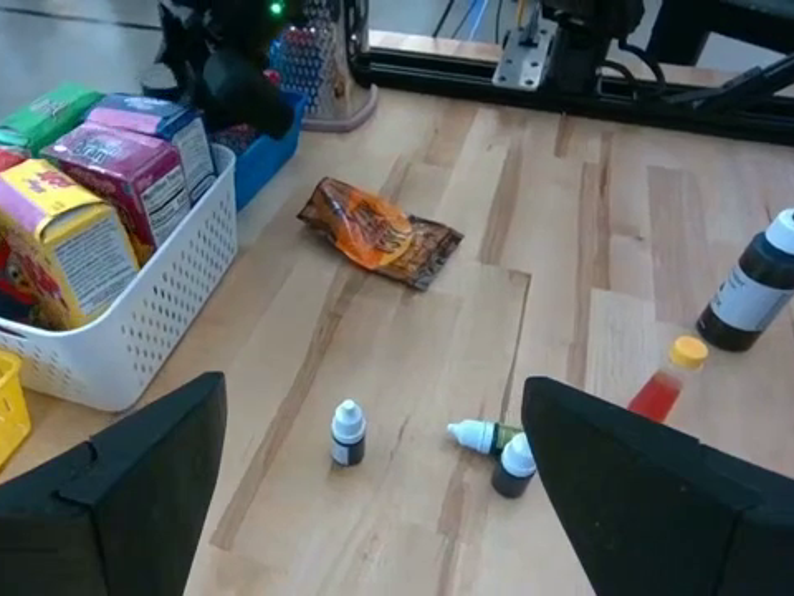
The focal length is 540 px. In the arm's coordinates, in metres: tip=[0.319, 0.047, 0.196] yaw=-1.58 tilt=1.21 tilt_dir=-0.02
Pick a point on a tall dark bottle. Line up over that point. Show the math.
Tall dark bottle: pixel (770, 273)
Where the gripper would land: below the picture
Gap right in the picture ~ 0.249 m
Gap up in the picture ~ 0.176 m
Picture right, in the arm's axes = (cos(yaw), sin(yaw)) = (cos(-1.58), sin(-1.58)) = (-0.009, -1.000)
Picture up, in the arm's axes = (-sin(yaw), cos(yaw)) = (1.000, -0.009)
Move = gap right * picture right + gap up * picture up = 0.249 * (-0.009, -1.000) + 0.176 * (1.000, -0.009) = (0.174, -0.251) m
Goal = tip + move = (0.319, 0.047) + (0.174, -0.251) = (0.493, -0.204) m
Distance to move = sqrt(0.174**2 + (-0.251)**2) = 0.305 m
Lined up to begin with (within 0.02 m)? 0.305 >= 0.02, so no
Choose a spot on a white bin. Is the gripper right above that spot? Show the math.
White bin: pixel (124, 331)
Where the gripper would land: below the picture
Gap right in the picture ~ -0.122 m
Gap up in the picture ~ 0.147 m
Picture right, in the arm's axes = (cos(yaw), sin(yaw)) = (cos(-1.58), sin(-1.58)) = (-0.009, -1.000)
Picture up, in the arm's axes = (-sin(yaw), cos(yaw)) = (1.000, -0.009)
Move = gap right * picture right + gap up * picture up = -0.122 * (-0.009, -1.000) + 0.147 * (1.000, -0.009) = (0.148, 0.121) m
Goal = tip + move = (0.319, 0.047) + (0.148, 0.121) = (0.467, 0.168) m
Distance to move = sqrt(0.148**2 + 0.121**2) = 0.191 m
Lined up (within 0.02 m)? 0.191 >= 0.02, so no
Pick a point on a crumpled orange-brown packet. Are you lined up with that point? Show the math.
Crumpled orange-brown packet: pixel (381, 232)
Where the gripper would land: below the picture
Gap right in the picture ~ 0.034 m
Gap up in the picture ~ 0.292 m
Picture right, in the arm's axes = (cos(yaw), sin(yaw)) = (cos(-1.58), sin(-1.58)) = (-0.009, -1.000)
Picture up, in the arm's axes = (-sin(yaw), cos(yaw)) = (1.000, -0.009)
Move = gap right * picture right + gap up * picture up = 0.034 * (-0.009, -1.000) + 0.292 * (1.000, -0.009) = (0.292, -0.037) m
Goal = tip + move = (0.319, 0.047) + (0.292, -0.037) = (0.611, 0.010) m
Distance to move = sqrt(0.292**2 + (-0.037)**2) = 0.294 m
Lined up (within 0.02 m)? 0.294 >= 0.02, so no
